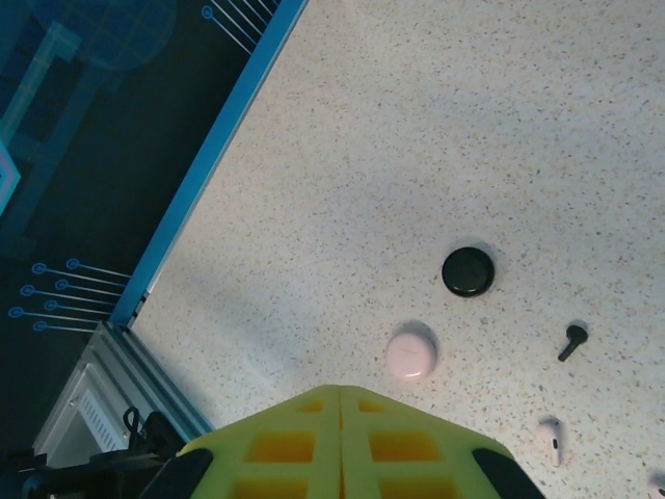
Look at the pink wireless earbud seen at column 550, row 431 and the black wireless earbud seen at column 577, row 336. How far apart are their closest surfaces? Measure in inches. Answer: 2
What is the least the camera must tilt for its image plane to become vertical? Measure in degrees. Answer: 56
